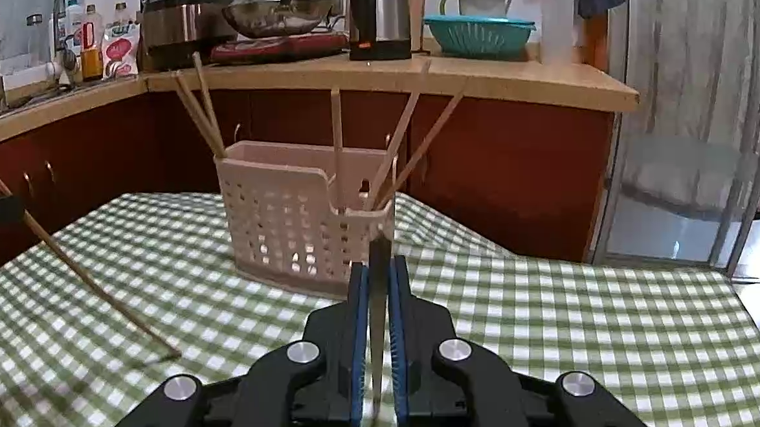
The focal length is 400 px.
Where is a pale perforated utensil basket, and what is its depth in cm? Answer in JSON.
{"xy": [288, 231], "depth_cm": 39.0}
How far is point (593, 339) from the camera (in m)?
0.323
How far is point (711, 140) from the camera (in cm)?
113.7
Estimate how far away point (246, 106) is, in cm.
84.8
